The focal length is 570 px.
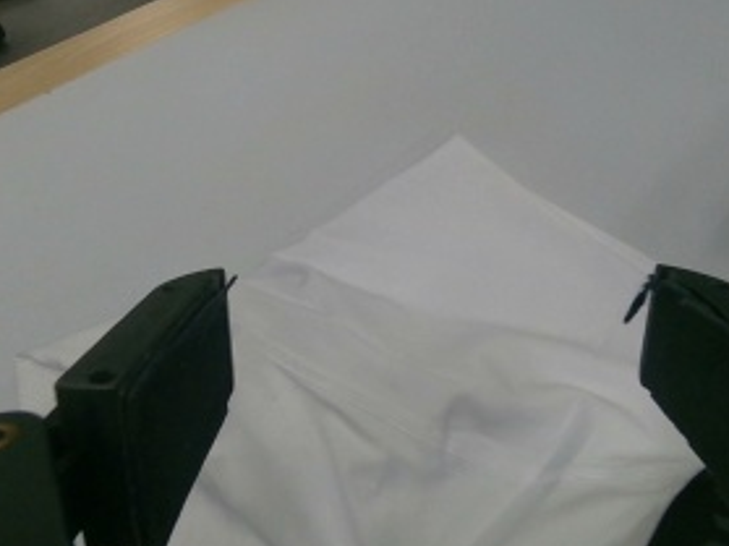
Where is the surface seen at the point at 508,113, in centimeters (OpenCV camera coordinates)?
(8.2, -9.1, 31.8)

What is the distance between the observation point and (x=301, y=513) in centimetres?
19.6

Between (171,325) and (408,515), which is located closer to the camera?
(171,325)

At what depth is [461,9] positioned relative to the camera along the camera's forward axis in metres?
0.391

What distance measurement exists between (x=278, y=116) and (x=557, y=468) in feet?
0.789

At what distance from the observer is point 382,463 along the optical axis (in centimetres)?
20.4

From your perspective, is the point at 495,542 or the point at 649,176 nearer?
the point at 495,542

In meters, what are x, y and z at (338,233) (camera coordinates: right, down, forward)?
(-0.012, -0.019, 0.273)

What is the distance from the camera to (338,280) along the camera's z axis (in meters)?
0.255

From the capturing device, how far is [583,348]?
0.224 meters

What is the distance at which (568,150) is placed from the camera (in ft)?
0.974

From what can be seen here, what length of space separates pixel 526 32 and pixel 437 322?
0.235 m

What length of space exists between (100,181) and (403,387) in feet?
0.665

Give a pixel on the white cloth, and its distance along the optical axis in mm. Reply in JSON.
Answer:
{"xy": [453, 346], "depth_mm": 231}

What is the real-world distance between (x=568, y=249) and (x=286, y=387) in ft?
0.458

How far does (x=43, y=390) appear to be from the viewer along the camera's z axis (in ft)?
0.765

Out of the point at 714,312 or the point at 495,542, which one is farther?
the point at 495,542

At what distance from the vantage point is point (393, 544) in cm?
18.8
